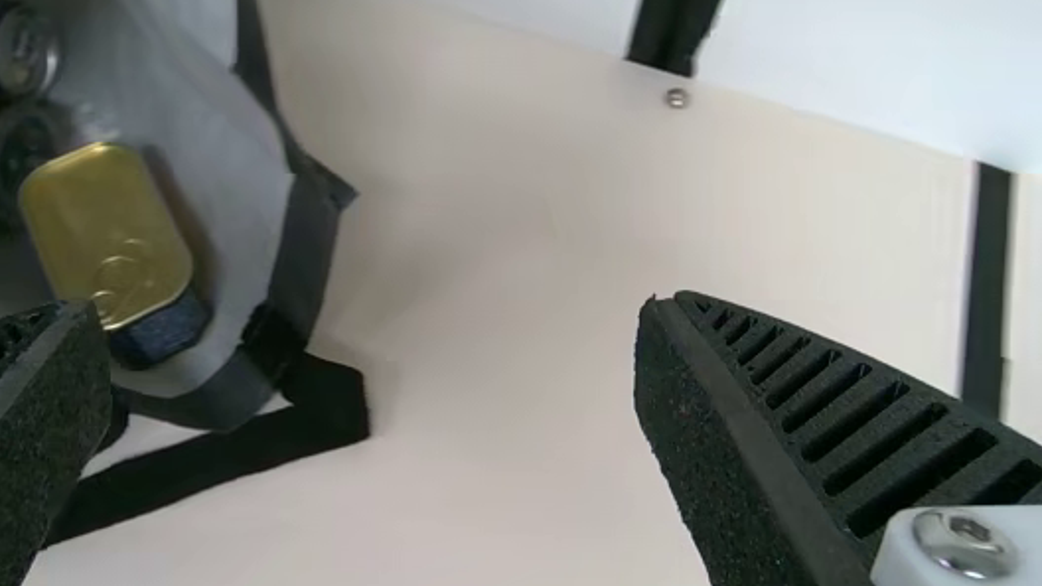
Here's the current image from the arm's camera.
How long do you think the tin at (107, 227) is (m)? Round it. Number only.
0.11
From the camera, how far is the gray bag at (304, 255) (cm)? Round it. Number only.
33
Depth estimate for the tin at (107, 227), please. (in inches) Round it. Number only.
14
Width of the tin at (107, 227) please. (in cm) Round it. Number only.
6
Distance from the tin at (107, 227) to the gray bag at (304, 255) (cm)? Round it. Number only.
9
